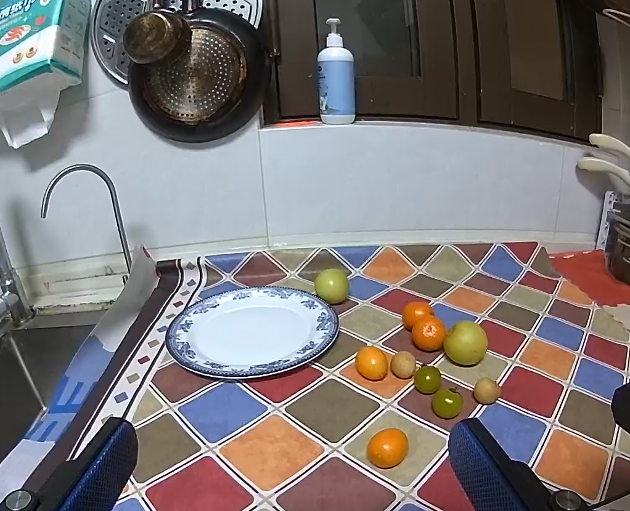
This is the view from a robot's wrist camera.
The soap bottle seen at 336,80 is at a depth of 57.2 cm.
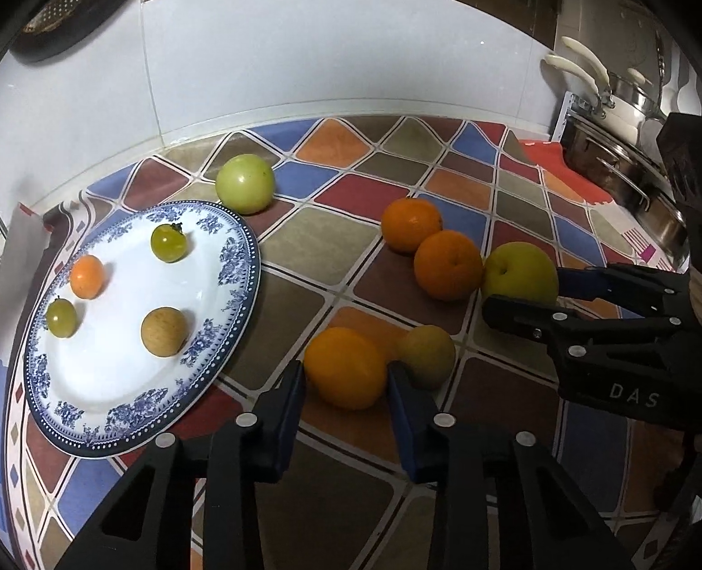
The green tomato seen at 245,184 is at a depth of 19.1 cm.
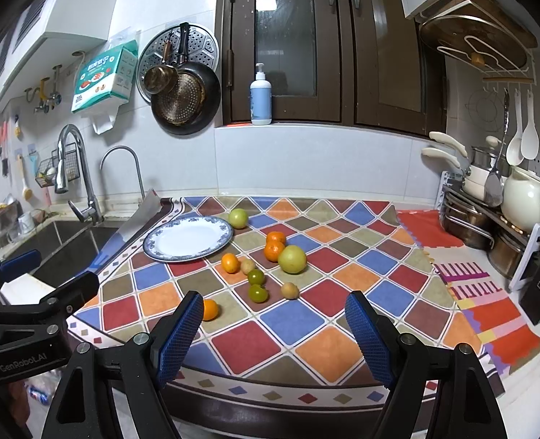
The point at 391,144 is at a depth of 55.6 cm.
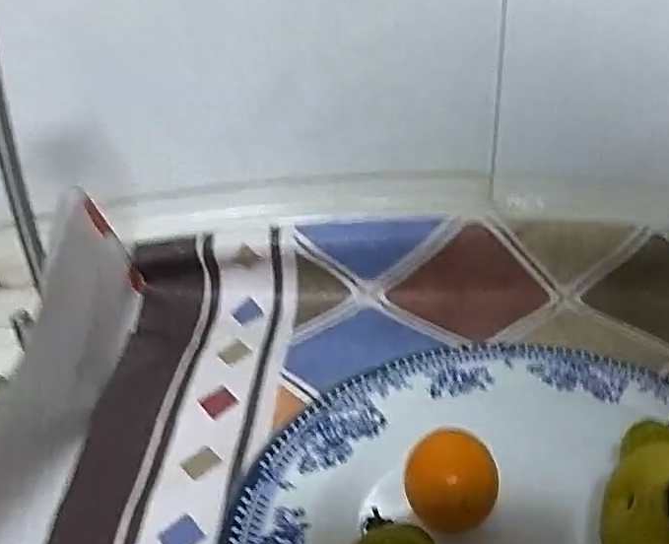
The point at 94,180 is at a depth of 33.1 cm.
